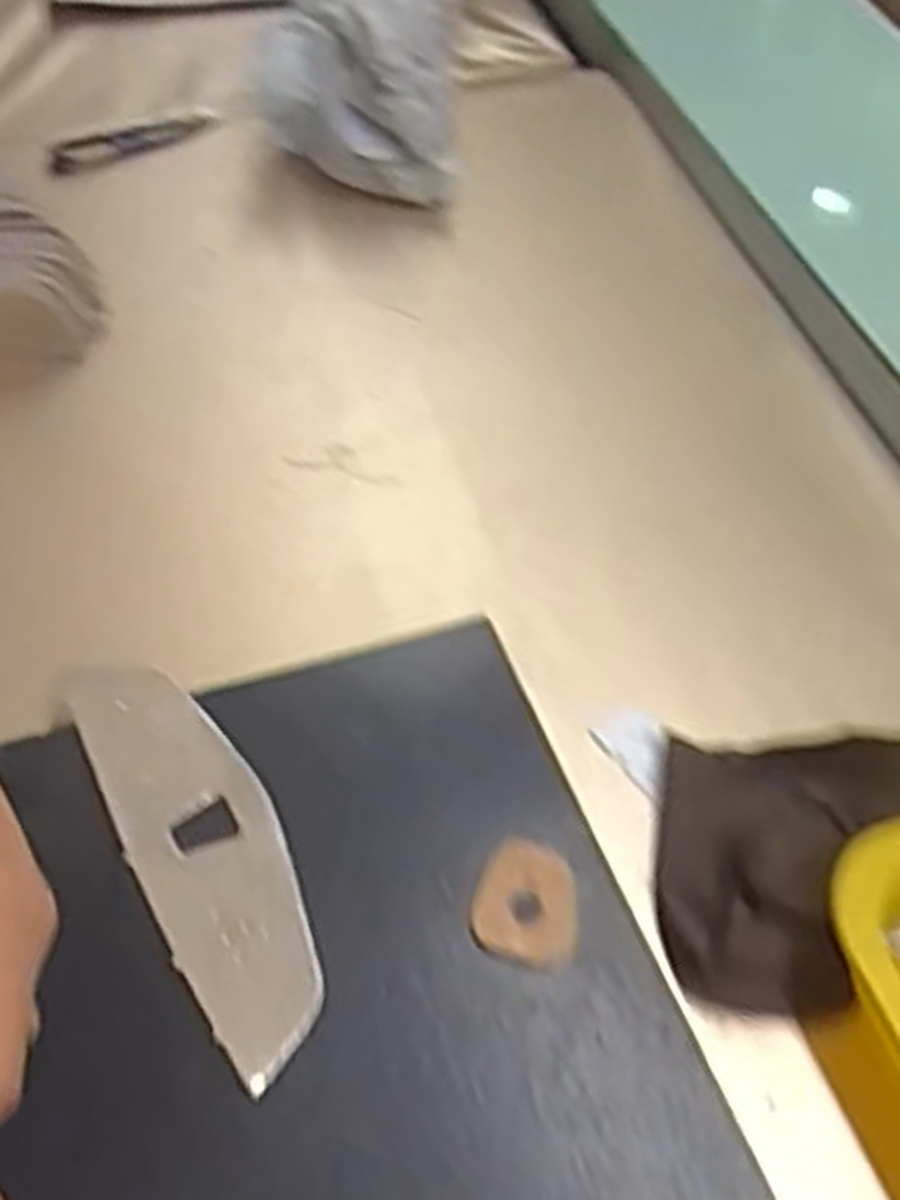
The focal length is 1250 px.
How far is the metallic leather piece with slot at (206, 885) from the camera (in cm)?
42.8
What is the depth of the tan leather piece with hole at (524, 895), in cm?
42.2
